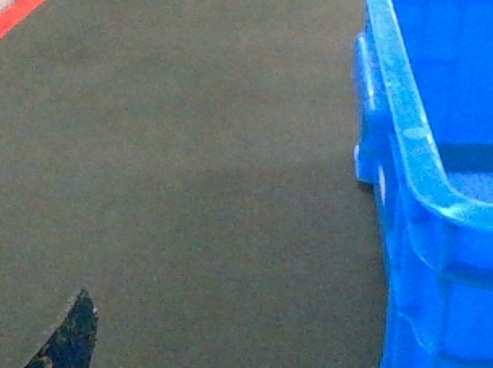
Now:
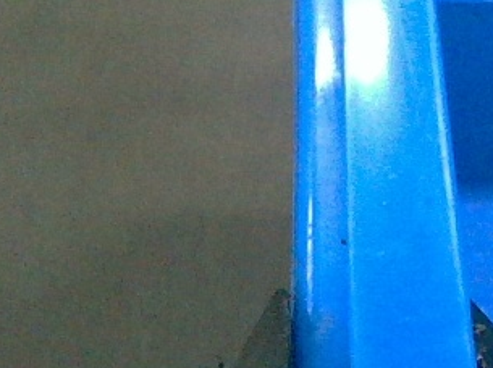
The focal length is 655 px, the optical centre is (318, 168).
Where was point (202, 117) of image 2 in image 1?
[275, 107]
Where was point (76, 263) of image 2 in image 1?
[201, 171]
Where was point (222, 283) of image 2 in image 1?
[304, 179]
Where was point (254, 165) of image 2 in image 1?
[316, 128]
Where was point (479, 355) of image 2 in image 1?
on the gripper
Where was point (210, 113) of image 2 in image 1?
[281, 105]
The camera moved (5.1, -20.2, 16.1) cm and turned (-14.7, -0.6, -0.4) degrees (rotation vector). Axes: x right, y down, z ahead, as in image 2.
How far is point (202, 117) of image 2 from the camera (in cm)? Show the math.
Same point in image 1: (275, 107)
Lens distortion: small
Without the rotation = (275, 107) rotated by (14.7, 0.6, 0.4) degrees = (281, -71)
Parallax in y = -71 − 117 = -188 px
Pixels from centre = -71 − 168 = -239 px
Depth = (focal length × move down − pixels from centre × move ahead) / parallax = (655 × (-20.2) − (-239) × 16.1) / (-188) = (-13231 − (-3847.9)) / (-188) = -9383.1 / (-188) = 49.9 cm
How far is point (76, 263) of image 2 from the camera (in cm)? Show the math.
Same point in image 1: (201, 171)
Lens distortion: small
Without the rotation = (201, 171) rotated by (14.7, 0.6, 0.4) degrees = (205, -1)
Parallax in y = -1 − 263 = -264 px
Pixels from centre = -1 − 168 = -169 px
Depth = (focal length × move down − pixels from centre × move ahead) / parallax = (655 × (-20.2) − (-169) × 16.1) / (-264) = (-13231 − (-2720.9)) / (-264) = -10510.1 / (-264) = 39.8 cm
